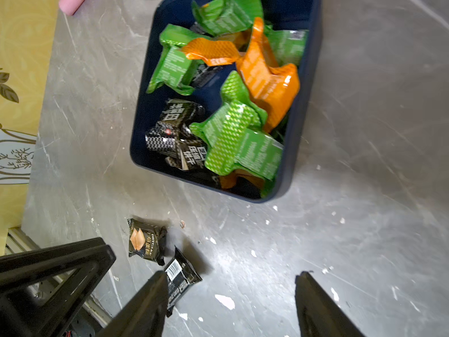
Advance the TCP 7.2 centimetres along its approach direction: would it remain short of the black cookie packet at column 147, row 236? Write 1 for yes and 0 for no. 1
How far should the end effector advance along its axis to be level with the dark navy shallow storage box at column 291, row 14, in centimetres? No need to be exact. The dark navy shallow storage box at column 291, row 14: 18 centimetres.
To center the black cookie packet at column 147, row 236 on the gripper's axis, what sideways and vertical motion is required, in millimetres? The sideways and vertical offset from the gripper's axis to the black cookie packet at column 147, row 236 is 113 millimetres left and 109 millimetres down.
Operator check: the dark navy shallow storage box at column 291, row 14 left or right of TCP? Should be right.
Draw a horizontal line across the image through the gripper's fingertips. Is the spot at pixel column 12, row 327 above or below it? The spot at pixel column 12, row 327 appears below the gripper's fingertips in the image.
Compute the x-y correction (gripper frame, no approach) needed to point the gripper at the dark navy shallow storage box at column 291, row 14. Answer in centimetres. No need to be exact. The in-plane displacement from the gripper axis to the dark navy shallow storage box at column 291, row 14 amounts to 6 centimetres right and 13 centimetres up.
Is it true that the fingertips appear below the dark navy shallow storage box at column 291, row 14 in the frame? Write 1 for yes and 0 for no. 1.
